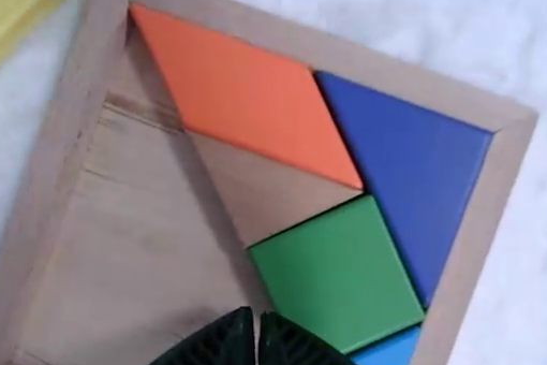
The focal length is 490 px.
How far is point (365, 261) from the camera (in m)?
0.126
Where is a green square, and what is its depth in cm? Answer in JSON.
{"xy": [336, 271], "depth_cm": 12.6}
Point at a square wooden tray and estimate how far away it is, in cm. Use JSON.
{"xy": [53, 202], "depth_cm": 13.1}
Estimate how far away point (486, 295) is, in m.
0.135
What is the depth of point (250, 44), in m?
0.125
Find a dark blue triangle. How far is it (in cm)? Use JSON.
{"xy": [411, 170], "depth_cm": 12.5}
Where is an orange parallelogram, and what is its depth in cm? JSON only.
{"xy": [239, 87], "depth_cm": 12.5}
